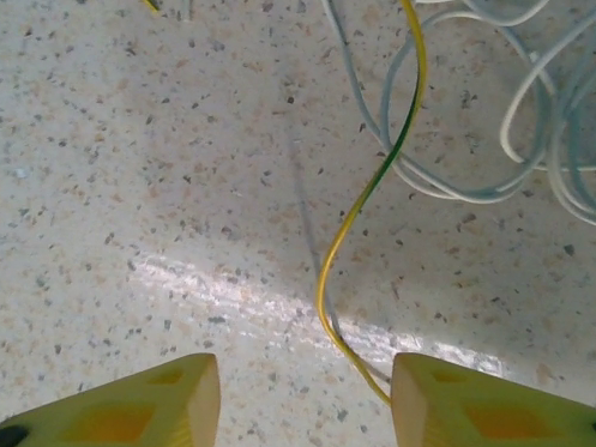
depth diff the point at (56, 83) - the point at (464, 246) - 1 inch
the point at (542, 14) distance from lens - 4 inches
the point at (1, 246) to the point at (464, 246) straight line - 6 inches
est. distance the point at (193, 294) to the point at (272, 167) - 2 inches
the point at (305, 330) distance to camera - 6 inches
